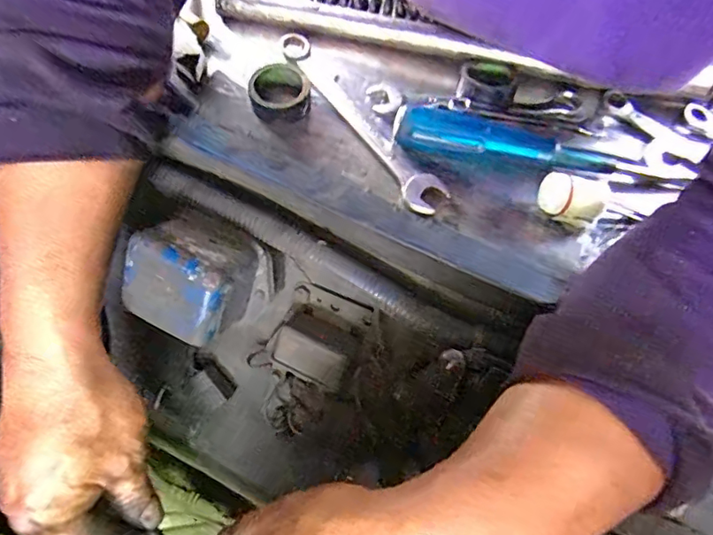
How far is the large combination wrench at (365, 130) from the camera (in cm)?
35.6
